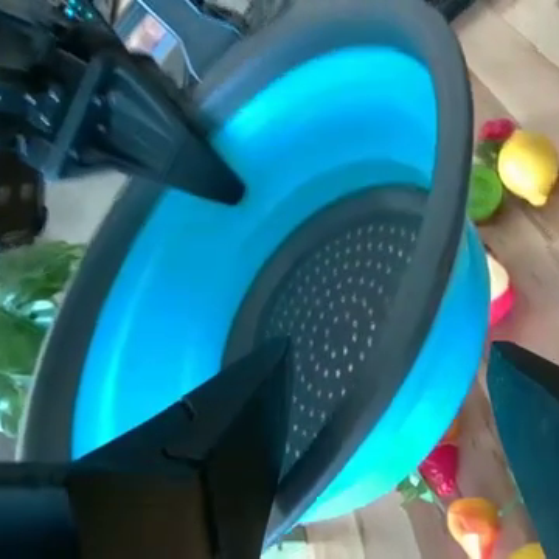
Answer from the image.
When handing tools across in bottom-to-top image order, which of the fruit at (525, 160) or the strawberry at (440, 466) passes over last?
the fruit
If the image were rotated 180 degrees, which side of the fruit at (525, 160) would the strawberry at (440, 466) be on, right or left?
right
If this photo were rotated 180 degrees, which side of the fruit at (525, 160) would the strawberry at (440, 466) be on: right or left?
right
